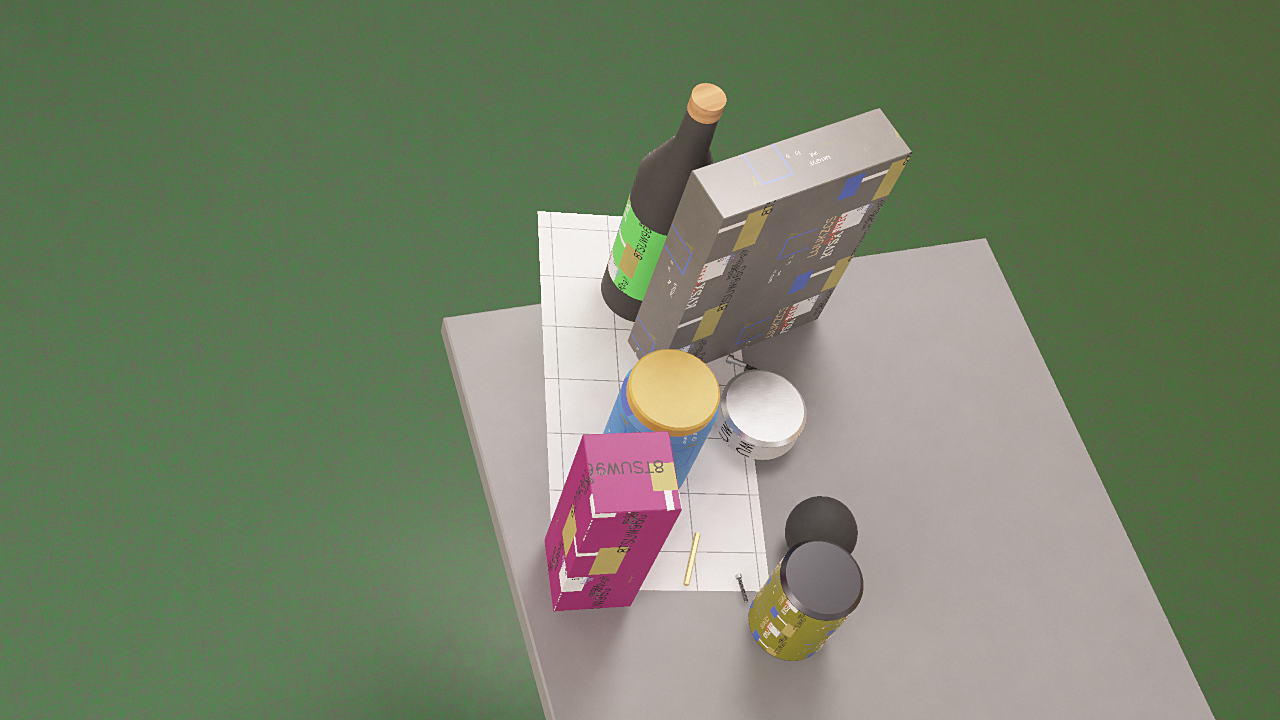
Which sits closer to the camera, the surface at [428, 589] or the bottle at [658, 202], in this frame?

bottle at [658, 202]

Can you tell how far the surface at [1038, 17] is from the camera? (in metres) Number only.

2.95

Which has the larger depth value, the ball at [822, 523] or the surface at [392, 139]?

surface at [392, 139]

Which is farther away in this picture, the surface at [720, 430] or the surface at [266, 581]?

surface at [266, 581]

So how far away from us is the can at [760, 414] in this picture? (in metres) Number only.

1.43

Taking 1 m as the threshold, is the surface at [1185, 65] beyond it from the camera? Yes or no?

Yes.

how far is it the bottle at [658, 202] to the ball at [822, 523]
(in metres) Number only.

0.32

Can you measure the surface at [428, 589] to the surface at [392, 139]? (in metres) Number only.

0.79

